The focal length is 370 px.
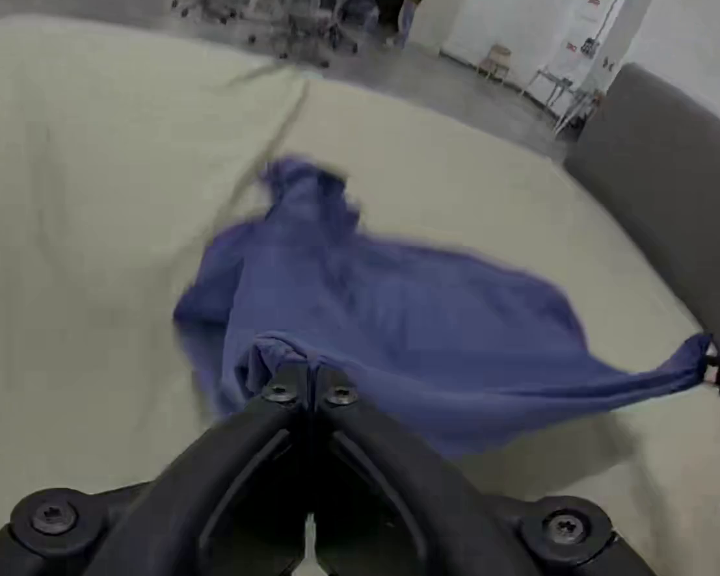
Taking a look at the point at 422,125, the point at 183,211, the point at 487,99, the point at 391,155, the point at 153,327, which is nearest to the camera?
the point at 153,327

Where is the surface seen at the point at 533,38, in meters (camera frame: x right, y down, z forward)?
(3.732, -4.793, 5.847)

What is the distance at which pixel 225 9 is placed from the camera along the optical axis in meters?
2.717

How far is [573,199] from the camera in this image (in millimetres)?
1030

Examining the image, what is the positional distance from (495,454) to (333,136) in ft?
1.856

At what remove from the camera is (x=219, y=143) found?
480 mm

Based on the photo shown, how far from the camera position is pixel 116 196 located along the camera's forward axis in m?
0.342

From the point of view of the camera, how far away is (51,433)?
0.631ft

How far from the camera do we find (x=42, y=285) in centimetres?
24.7

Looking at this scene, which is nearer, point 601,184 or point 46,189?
point 46,189

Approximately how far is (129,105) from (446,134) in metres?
0.787

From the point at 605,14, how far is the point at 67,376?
8.264 m

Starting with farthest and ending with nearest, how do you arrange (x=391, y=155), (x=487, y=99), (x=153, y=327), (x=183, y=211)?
(x=487, y=99)
(x=391, y=155)
(x=183, y=211)
(x=153, y=327)

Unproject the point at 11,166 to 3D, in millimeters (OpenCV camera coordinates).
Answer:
(-411, -120, 287)

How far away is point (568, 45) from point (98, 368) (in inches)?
331.53

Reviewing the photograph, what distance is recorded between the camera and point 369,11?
432.8 centimetres

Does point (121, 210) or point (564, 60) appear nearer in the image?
point (121, 210)

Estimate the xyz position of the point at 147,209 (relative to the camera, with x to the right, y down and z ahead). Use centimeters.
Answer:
(-23.0, -7.8, 35.2)

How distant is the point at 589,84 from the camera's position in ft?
18.091

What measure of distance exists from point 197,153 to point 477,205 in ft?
1.688

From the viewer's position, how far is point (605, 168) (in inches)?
43.26

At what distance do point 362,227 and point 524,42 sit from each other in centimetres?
796.3
